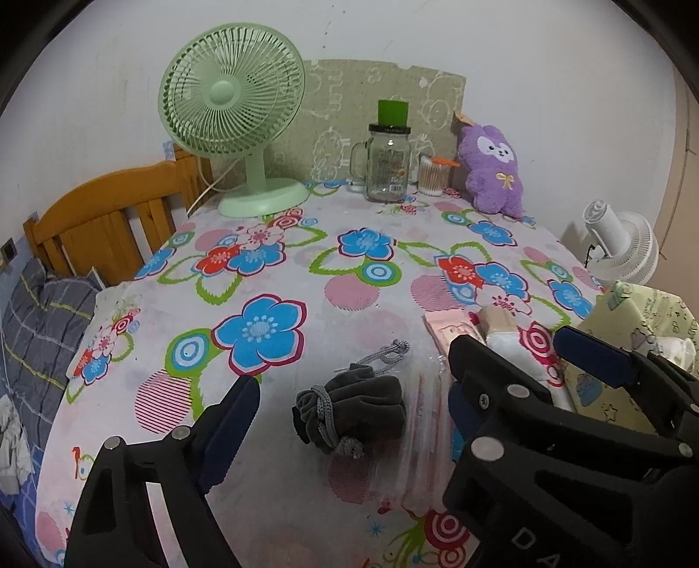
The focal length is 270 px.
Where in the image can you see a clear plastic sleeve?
(426, 419)

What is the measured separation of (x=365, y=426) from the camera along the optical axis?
127mm

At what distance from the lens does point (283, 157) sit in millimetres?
505

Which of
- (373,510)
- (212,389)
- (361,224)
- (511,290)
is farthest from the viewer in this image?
(361,224)

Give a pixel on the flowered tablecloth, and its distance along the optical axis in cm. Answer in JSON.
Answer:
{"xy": [271, 279], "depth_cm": 27.5}

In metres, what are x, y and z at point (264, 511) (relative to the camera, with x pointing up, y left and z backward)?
(-0.118, 0.050, -0.115)

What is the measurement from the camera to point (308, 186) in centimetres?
51.9

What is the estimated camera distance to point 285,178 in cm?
50.3

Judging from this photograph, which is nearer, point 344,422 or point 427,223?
point 344,422

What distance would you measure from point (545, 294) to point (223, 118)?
471mm

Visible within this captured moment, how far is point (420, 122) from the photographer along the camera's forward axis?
1.530ft

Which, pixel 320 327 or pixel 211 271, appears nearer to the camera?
pixel 320 327

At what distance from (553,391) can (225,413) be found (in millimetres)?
236

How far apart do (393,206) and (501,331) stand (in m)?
0.31

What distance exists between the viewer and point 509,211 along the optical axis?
44.7 cm

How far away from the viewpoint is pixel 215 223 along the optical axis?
390 millimetres

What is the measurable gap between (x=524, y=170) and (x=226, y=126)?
2.193 feet

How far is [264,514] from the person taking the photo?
113 mm

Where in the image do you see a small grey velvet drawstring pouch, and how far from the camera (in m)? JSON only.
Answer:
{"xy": [349, 413], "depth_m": 0.127}

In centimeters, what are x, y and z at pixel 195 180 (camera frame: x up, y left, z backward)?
(27.3, 34.3, -47.0)
